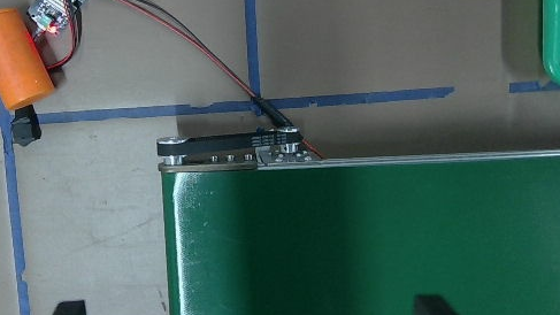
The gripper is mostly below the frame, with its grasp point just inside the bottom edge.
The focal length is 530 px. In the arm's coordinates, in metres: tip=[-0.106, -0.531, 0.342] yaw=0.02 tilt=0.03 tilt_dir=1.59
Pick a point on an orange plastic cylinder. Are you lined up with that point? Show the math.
Orange plastic cylinder: pixel (2, 40)
Spot straight below the gripper: (222, 161)
Gap right in the image ≈ -0.187 m
Gap up in the image ≈ 0.105 m
Image right, in the arm's axes = (cos(yaw), sin(yaw)) = (cos(0.02), sin(0.02)) = (1.000, 0.020)
Image up, in the arm's axes = (-sin(yaw), cos(yaw)) = (-0.020, 1.000)
Move = gap right · image right + gap up · image up = -0.187 · (1.000, 0.020) + 0.105 · (-0.020, 1.000) = (-0.189, 0.101) m
Goal = tip + move = (-0.106, -0.531) + (-0.189, 0.101) = (-0.295, -0.430) m
Length of the move = √((-0.189)² + 0.101²) = 0.214 m
Lined up (within 0.02 m)? 0.214 ≥ 0.02, so no
